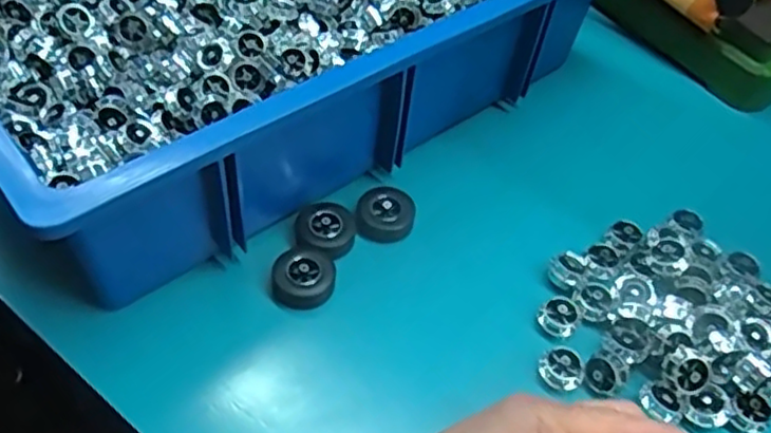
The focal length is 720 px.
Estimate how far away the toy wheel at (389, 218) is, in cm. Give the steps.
Edge pixels: (354, 212), (416, 212)
Actual size ≈ 4.0 cm
Size in the image = 416 - 354 = 62 px
Depth = focal length · actual size / size in the image = 720 · 4.0 / 62 = 46.5 cm
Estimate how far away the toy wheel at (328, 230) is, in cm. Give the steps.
Edge pixels: (294, 230), (356, 230)
Actual size ≈ 4.0 cm
Size in the image = 356 - 294 = 62 px
Depth = focal length · actual size / size in the image = 720 · 4.0 / 62 = 46.5 cm
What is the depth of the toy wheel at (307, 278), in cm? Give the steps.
Edge pixels: (270, 278), (335, 278)
Actual size ≈ 3.9 cm
Size in the image = 335 - 270 = 65 px
Depth = focal length · actual size / size in the image = 720 · 3.9 / 65 = 43.2 cm
